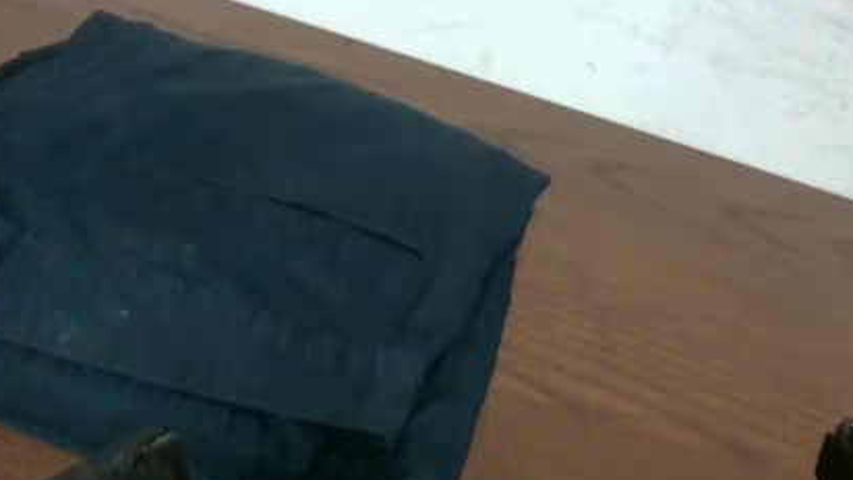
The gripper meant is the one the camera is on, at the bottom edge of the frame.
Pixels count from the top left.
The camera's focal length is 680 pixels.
Tell me whether the black garment at x=181, y=241 is left or right of the end effector.
left
Along the direction of approach, how far does the black garment at x=181, y=241 lie ahead of the tips?
16.8 centimetres
